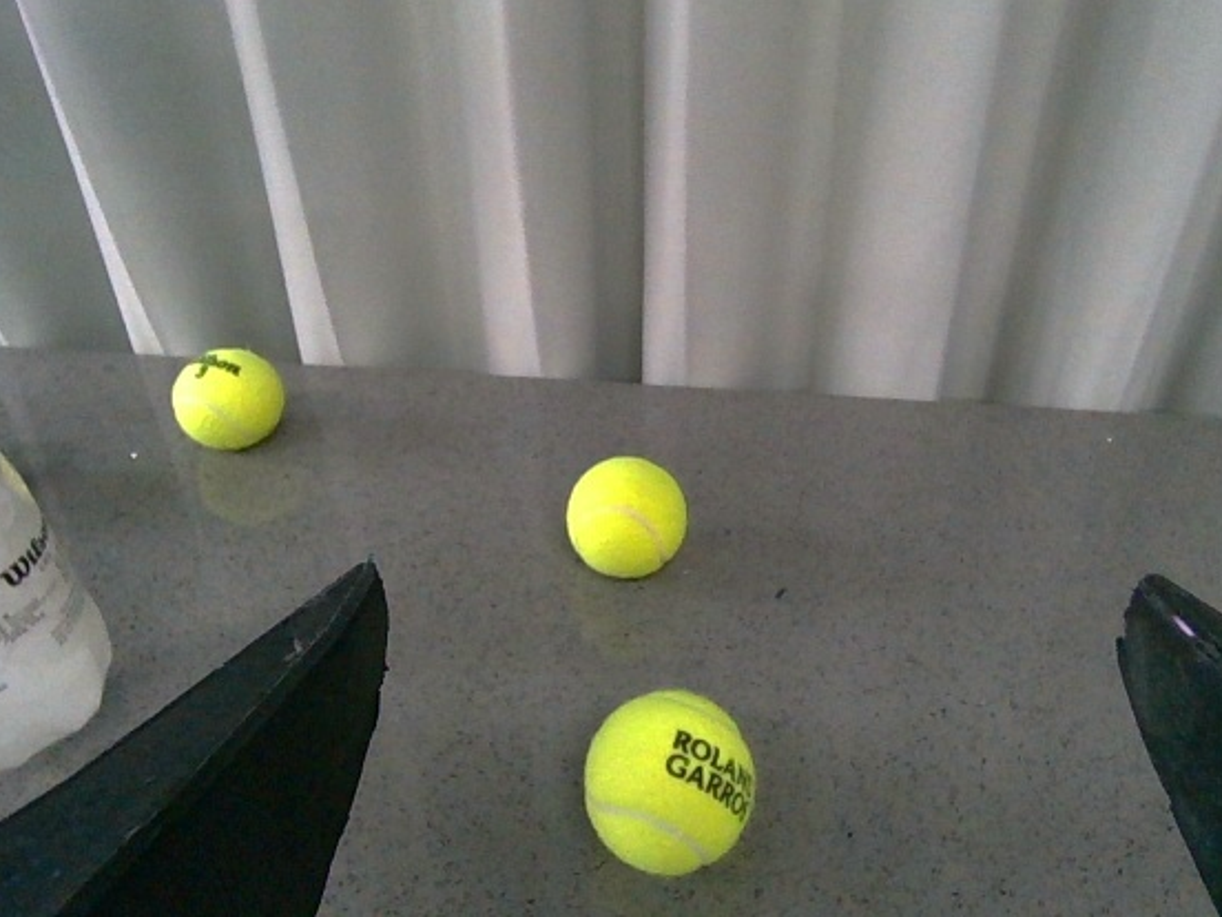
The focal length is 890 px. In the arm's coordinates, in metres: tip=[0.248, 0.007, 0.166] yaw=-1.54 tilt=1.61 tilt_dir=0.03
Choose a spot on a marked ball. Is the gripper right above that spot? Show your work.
Marked ball: pixel (667, 782)
Where the gripper would land: below the picture
Error right in the picture ≈ -0.012 m
Error up in the picture ≈ 0.144 m
Picture right, in the arm's axes = (cos(yaw), sin(yaw)) = (cos(-1.54), sin(-1.54)) = (0.031, -1.000)
Picture up, in the arm's axes = (-sin(yaw), cos(yaw)) = (1.000, 0.031)
Move = error right · picture right + error up · picture up = -0.012 · (0.031, -1.000) + 0.144 · (1.000, 0.031) = (0.144, 0.016) m
Goal = tip + move = (0.248, 0.007) + (0.144, 0.016) = (0.392, 0.023) m
Length of the move = √(0.144² + 0.016²) = 0.145 m
Lined up (within 0.02 m)? 0.145 ≥ 0.02, so no
